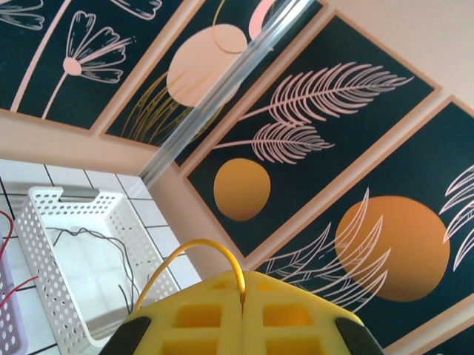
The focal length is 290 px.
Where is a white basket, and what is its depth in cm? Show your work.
Position in the image: (79, 271)
Endpoints: (35, 281), (149, 238)
Size in pixels = sqrt((149 - 35)^2 + (281 - 238)^2) = 122 px
Real size: about 21.5 cm
Distance from the camera = focal length * real size / size in pixels = 290 * 21.5 / 122 = 51.1 cm
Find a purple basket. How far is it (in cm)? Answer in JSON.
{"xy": [13, 325], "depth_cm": 34.9}
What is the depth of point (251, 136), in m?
0.827
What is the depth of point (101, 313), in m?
0.516
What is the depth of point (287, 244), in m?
0.759
